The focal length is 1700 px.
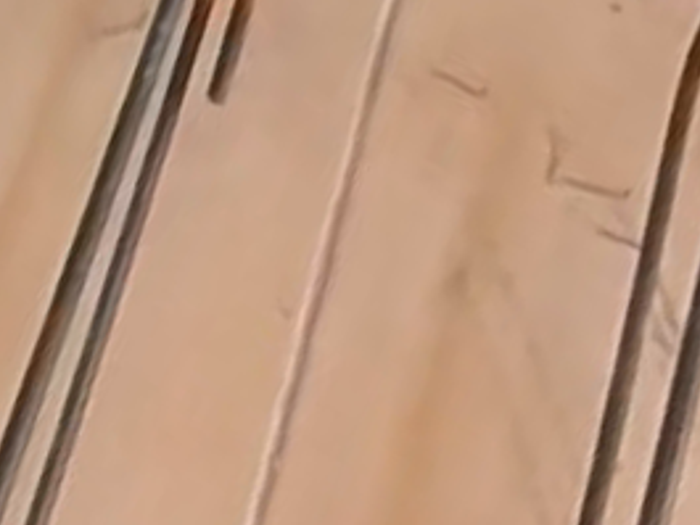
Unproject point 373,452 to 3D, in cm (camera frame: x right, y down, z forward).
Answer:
(0.7, 6.2, 56.5)

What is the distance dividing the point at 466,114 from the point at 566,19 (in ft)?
0.181

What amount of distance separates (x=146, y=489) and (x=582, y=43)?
0.229m

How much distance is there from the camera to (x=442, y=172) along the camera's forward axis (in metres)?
0.609

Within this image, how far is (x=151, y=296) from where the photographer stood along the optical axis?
572 millimetres

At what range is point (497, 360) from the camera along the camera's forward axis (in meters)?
0.582

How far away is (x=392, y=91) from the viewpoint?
620 millimetres

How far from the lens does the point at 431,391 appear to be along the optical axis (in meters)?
0.576

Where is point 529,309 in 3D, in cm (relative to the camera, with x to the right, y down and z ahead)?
(5.9, 1.6, 59.1)

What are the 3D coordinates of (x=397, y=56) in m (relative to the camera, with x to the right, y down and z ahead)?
(0.016, -0.074, 0.625)

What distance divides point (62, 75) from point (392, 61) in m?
0.119

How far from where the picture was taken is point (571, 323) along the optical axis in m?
0.590

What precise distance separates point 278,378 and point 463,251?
0.079 m

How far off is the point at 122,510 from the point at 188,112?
142 mm

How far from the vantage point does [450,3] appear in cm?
63.9

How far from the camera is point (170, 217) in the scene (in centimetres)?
58.3

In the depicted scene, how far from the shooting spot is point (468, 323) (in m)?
0.587
